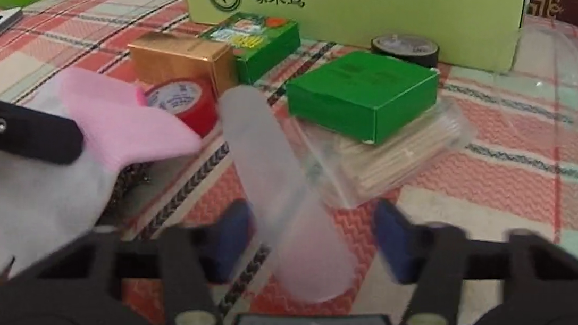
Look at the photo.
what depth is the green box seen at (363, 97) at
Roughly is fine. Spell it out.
nineteen centimetres
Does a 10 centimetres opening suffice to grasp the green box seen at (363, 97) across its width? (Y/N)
Y
